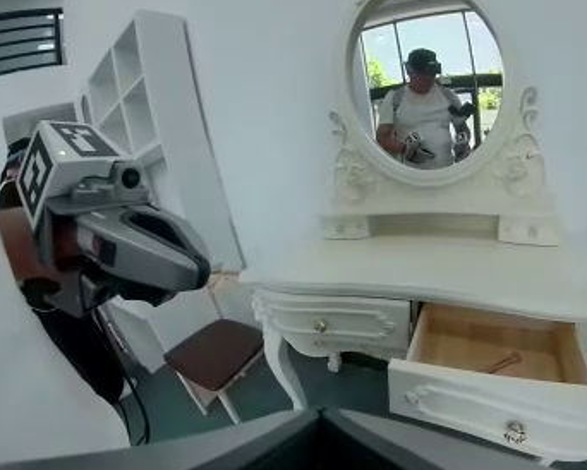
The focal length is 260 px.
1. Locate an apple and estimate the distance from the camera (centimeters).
I don't see an apple.
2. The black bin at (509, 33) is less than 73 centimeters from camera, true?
I can't find the black bin in this picture.
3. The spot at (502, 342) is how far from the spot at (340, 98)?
About 85.1 centimeters apart.
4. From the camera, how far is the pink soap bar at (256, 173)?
I don't see any pink soap bar in this image.
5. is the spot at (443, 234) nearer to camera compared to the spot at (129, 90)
Yes.
